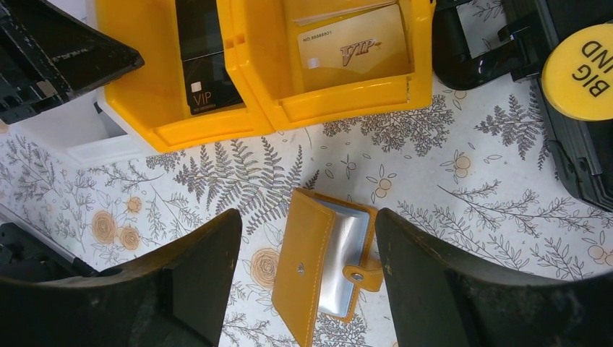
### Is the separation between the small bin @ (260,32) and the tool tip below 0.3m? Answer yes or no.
Yes.

